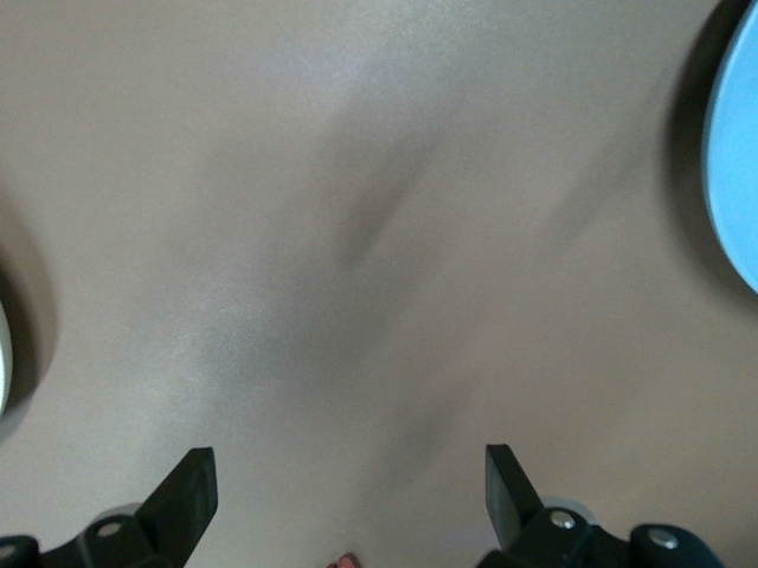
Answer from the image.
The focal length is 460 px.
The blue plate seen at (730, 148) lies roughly 204mm from the fingertips.
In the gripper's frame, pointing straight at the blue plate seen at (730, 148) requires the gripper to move up.
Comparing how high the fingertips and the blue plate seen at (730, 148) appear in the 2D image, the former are lower.
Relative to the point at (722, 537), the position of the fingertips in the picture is higher.
